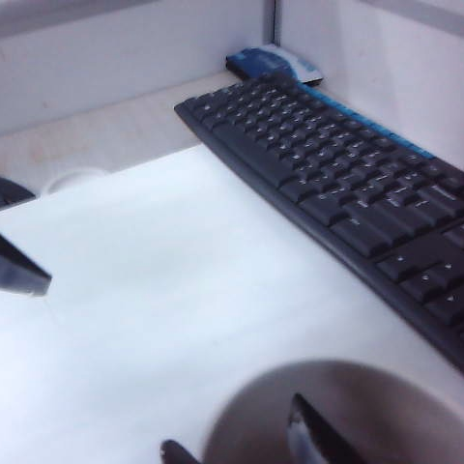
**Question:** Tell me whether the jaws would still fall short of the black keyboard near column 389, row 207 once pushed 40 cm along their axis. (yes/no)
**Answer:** No

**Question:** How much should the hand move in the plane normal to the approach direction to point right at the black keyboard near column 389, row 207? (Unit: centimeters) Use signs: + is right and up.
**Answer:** 16.5, -7.4

